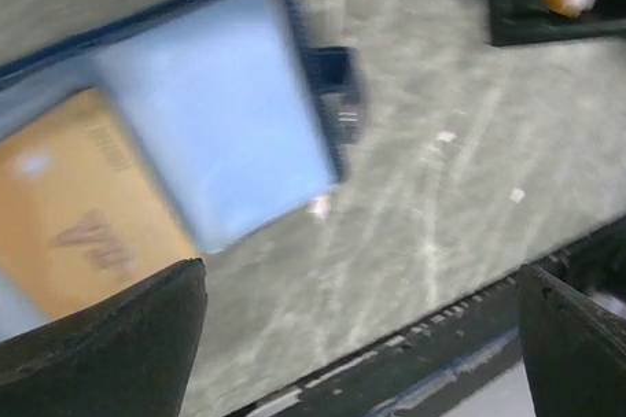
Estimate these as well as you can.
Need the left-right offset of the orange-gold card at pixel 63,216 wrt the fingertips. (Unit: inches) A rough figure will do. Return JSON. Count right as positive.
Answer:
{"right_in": -4}
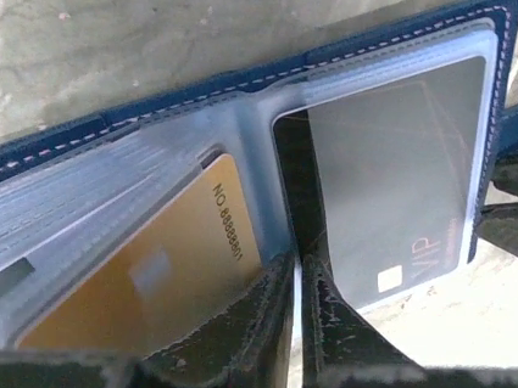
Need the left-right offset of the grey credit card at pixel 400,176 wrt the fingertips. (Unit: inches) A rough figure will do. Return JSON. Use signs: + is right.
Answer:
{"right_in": 1}
